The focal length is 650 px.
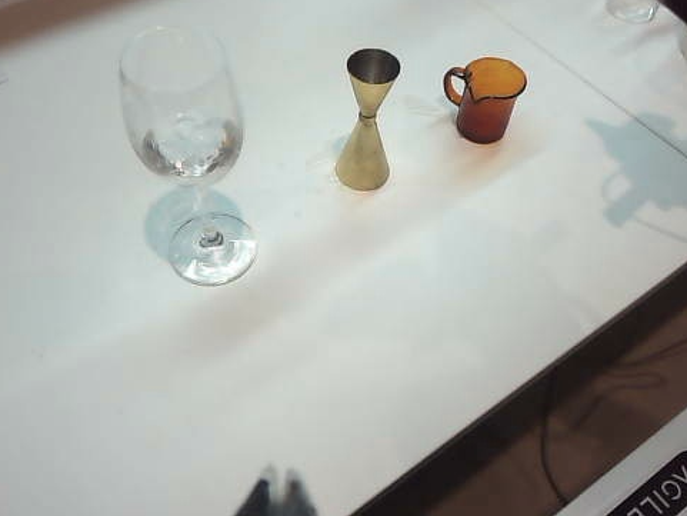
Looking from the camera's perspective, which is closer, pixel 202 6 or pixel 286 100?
pixel 286 100

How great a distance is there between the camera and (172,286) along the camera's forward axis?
538mm

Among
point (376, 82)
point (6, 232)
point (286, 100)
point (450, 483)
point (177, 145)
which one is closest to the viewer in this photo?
point (177, 145)

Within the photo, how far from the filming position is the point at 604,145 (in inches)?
25.53

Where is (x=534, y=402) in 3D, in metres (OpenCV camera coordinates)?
(0.291, 0.219, 0.995)

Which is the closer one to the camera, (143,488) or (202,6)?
(143,488)

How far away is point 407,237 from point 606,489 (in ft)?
0.816

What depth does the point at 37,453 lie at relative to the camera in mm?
458

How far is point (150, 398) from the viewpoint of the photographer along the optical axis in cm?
48.4

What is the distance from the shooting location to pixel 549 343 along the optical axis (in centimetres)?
52.1

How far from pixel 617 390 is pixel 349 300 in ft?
2.156

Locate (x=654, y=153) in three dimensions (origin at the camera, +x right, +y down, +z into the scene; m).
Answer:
(0.308, -0.103, 0.644)

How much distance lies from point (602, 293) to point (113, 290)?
0.407m

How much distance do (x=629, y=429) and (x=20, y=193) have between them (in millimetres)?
877

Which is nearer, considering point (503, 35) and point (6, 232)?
point (6, 232)

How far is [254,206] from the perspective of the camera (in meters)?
0.588

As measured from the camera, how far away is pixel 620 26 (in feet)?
2.491

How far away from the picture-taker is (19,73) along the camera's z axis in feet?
2.213

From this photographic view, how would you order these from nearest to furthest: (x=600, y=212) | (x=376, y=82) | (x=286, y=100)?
1. (x=376, y=82)
2. (x=600, y=212)
3. (x=286, y=100)

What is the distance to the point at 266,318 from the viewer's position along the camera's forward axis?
52.5 centimetres

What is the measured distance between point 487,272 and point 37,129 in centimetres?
44.9

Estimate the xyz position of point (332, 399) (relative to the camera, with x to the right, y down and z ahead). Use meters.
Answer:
(-0.009, 0.106, 0.489)

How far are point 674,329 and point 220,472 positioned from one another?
88.4 centimetres
